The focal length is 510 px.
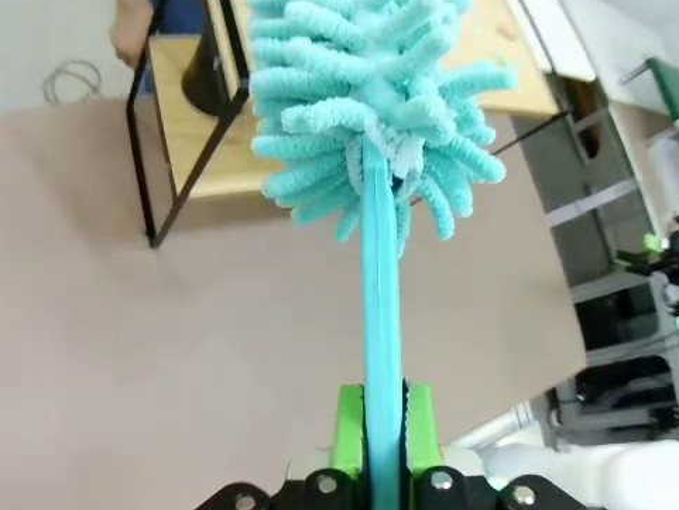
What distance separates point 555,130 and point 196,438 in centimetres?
294.3

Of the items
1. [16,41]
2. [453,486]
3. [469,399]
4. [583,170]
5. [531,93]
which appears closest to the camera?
[453,486]

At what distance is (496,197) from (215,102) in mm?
641

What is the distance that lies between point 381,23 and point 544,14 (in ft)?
5.33

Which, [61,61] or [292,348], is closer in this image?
[292,348]

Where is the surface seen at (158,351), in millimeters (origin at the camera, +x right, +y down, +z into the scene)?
(-221, 117, 593)

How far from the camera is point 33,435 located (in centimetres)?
48.7

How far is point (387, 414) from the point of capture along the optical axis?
124 millimetres

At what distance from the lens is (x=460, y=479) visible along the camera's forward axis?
98 mm

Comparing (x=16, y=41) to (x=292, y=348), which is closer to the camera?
(x=292, y=348)

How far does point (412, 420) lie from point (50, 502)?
54.7cm

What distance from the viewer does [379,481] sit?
0.387 ft

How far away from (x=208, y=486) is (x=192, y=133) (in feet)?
1.37

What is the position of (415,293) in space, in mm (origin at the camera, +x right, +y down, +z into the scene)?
(122, 60, 811)

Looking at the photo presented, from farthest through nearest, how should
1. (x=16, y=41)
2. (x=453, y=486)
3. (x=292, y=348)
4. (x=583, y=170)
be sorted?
(x=583, y=170) > (x=16, y=41) > (x=292, y=348) > (x=453, y=486)

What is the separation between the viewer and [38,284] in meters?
0.54

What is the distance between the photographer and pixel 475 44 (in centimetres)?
51.2

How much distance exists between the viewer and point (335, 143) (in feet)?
0.48

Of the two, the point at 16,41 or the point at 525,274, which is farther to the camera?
the point at 16,41

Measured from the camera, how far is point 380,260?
0.14 metres

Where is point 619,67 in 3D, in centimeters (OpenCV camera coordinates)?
(118.7, -80.6, 185.2)

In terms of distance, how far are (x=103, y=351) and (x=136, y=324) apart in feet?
0.17

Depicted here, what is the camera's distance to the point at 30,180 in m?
0.57
